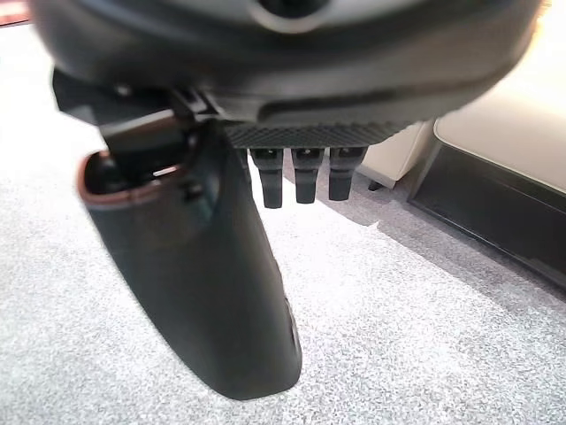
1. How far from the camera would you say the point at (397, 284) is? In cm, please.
Somewhere near 55.9 centimeters.
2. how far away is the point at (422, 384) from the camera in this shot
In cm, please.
42.5 centimeters from the camera.
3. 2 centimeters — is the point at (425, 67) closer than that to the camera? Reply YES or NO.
NO
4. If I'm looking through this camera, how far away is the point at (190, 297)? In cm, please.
Maybe 6.8 centimeters.
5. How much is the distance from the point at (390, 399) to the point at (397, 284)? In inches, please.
Straight line: 8.6 inches.
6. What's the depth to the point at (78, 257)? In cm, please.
Close to 58.1 centimeters.
